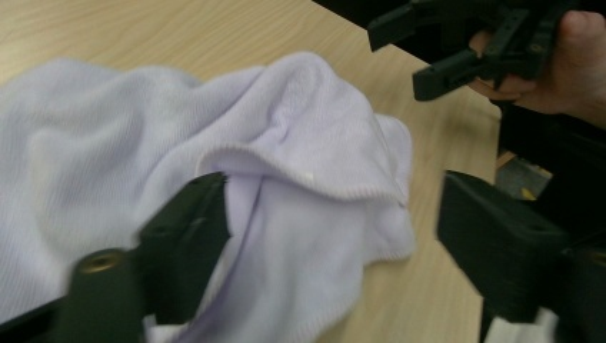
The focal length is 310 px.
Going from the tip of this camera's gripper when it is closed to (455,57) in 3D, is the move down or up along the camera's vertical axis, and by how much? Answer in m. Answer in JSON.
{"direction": "up", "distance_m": 0.080}

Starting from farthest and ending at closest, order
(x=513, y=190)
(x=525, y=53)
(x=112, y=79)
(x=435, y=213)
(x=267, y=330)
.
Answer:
(x=513, y=190), (x=435, y=213), (x=112, y=79), (x=525, y=53), (x=267, y=330)

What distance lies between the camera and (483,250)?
0.08m

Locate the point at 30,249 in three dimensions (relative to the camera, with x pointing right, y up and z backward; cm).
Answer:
(-14.6, -4.2, -16.5)

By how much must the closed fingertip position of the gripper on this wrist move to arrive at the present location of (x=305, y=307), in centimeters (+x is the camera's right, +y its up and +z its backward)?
(-0.9, -7.0, -6.1)

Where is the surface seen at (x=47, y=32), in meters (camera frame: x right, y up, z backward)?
(-0.215, 0.118, -0.259)

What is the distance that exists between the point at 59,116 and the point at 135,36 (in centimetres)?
12.5

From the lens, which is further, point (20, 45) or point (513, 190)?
point (513, 190)

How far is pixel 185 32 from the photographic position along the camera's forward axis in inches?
12.14

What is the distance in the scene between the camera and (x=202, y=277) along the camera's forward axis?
7.5 centimetres

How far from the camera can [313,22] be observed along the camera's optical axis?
15.22 inches

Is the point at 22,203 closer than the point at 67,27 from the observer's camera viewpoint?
Yes

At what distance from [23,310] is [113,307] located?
148 millimetres

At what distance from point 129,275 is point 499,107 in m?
0.44

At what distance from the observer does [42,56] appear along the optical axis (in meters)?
0.24

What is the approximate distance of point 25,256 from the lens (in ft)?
0.53

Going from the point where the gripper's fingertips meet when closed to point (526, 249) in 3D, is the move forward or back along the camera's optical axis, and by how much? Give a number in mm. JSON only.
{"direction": "back", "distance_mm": 48}

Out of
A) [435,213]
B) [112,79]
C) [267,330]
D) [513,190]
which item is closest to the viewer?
[267,330]

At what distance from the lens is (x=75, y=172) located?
0.586ft

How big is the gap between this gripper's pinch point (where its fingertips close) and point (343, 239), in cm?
8.8

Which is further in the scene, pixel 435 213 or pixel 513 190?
pixel 513 190

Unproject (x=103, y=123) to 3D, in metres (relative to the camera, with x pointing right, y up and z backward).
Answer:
(-0.130, 0.031, -0.201)

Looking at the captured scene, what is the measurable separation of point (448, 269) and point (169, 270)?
21.8 cm

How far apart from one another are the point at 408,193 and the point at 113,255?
23.4 centimetres

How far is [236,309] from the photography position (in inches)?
6.52

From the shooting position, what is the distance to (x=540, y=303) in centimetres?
6.9

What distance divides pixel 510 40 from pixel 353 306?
0.19 m
